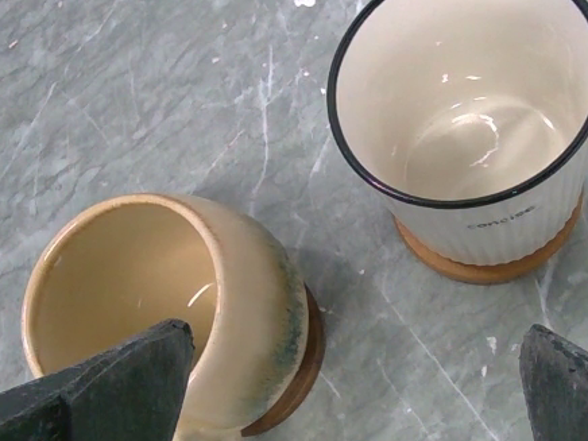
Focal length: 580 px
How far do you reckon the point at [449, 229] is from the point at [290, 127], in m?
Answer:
0.149 m
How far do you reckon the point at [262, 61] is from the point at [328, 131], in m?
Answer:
0.064 m
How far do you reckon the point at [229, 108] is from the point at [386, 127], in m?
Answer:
0.141 m
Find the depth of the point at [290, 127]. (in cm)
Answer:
32.6 cm
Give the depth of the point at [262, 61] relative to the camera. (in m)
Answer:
0.347 m
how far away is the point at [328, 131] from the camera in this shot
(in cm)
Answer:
31.7 cm
